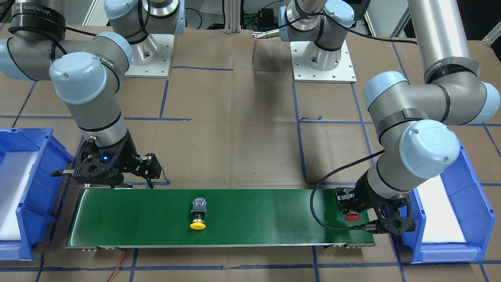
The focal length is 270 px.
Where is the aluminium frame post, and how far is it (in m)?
(232, 8), 1.089 m
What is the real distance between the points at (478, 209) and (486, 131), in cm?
42.1
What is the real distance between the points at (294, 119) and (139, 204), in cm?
57.9
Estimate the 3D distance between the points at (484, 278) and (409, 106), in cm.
65.8
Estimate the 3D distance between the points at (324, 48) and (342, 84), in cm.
16.1
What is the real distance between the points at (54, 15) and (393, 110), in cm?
63.3
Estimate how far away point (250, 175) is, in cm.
87.4
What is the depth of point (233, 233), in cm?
71.5
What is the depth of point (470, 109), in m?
0.463
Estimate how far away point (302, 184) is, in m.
0.868
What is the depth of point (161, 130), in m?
0.939
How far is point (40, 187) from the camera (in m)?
0.732
